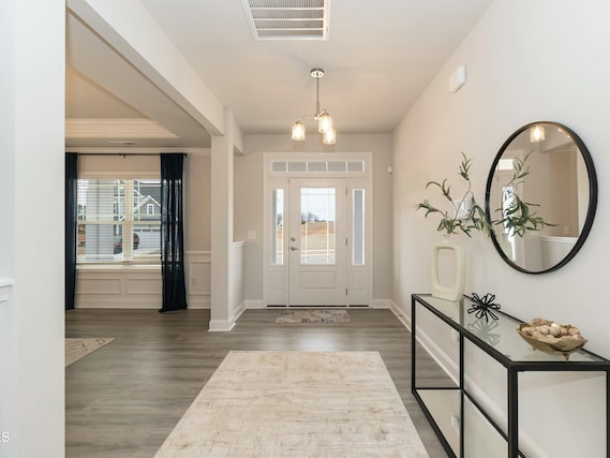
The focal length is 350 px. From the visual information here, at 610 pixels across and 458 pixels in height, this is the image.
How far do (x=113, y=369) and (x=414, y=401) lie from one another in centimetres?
259

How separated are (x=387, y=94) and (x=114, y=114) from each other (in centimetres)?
362

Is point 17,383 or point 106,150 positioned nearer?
point 17,383

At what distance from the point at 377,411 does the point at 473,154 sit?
1.92 m

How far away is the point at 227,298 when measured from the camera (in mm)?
4405

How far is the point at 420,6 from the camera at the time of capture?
230 cm

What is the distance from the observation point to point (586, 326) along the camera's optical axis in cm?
143

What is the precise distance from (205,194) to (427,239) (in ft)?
12.1

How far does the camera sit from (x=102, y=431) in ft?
7.26

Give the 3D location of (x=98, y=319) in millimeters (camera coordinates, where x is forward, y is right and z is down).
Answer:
(5036, -2911, 1270)

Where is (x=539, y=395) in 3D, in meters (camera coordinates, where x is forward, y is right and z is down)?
(1.71, 1.18, 0.84)

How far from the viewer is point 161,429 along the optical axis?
87.3 inches

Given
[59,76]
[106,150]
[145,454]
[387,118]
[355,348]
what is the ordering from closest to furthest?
[59,76], [145,454], [355,348], [387,118], [106,150]

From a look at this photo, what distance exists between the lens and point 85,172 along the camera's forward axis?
5786 millimetres

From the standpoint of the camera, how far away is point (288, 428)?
2.18 m

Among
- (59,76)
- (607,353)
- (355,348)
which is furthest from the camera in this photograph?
(355,348)

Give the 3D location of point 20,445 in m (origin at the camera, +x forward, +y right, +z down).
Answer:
(1.38, -1.08, 0.83)

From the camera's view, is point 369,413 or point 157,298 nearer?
point 369,413

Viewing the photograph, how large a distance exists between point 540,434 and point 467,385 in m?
0.90

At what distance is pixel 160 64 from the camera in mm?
2611

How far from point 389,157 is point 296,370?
3.67 meters

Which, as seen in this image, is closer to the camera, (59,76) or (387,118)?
(59,76)

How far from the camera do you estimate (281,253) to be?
5.59 metres
